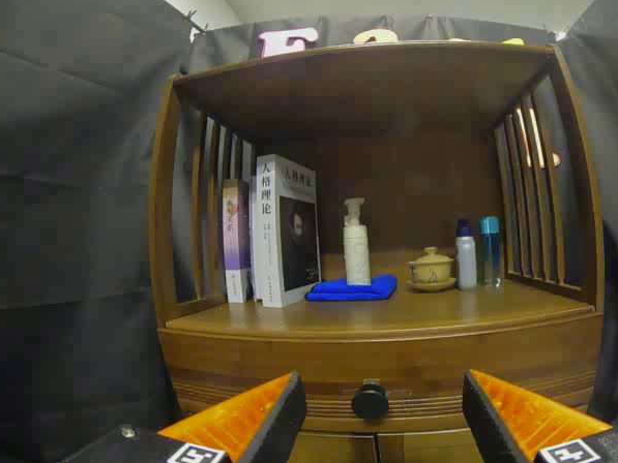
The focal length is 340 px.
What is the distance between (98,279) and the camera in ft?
2.715

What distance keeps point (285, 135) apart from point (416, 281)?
431 millimetres

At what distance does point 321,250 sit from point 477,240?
0.318 m

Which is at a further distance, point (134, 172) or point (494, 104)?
point (134, 172)

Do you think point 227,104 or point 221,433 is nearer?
point 221,433

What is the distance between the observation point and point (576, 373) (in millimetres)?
254

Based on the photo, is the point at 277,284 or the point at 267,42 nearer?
the point at 277,284

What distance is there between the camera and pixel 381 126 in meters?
0.642

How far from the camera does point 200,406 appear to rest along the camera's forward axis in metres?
0.361

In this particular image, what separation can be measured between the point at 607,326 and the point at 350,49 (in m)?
1.234

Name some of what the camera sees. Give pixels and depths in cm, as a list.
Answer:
- black knob (370, 400): 27.9 cm
- pump bottle (356, 243): 58.1 cm
- teacup (431, 269): 52.9 cm
- table (392, 313): 40.8 cm
- blue cloth (353, 289): 53.1 cm

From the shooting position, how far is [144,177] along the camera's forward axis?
3.395 ft

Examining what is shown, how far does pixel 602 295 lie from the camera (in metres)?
0.261

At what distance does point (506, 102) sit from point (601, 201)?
0.838 m

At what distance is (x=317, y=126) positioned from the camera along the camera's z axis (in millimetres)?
645

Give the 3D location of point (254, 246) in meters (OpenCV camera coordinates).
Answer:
(-0.091, 0.028, 0.550)

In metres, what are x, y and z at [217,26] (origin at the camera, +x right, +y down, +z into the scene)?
(-0.620, -1.364, 1.605)

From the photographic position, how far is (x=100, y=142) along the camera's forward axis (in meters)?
0.902
